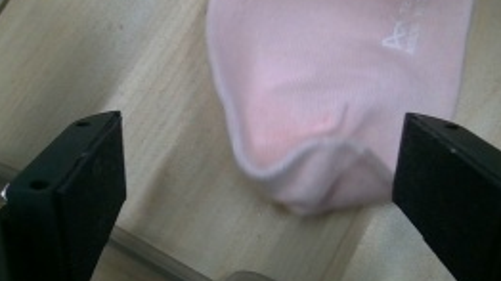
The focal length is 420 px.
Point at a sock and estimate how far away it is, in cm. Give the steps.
Pixel: (339, 8)
Opposite edges: (209, 41), (460, 81)
Apparent size = sqrt((460 - 209)^2 + (81 - 41)^2) = 254 px
Actual size: about 7.9 cm
Distance = focal length * actual size / apparent size = 420 * 7.9 / 254 = 13.1 cm
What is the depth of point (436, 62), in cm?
12.9
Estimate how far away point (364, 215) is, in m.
0.118
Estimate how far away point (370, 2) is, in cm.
13.3
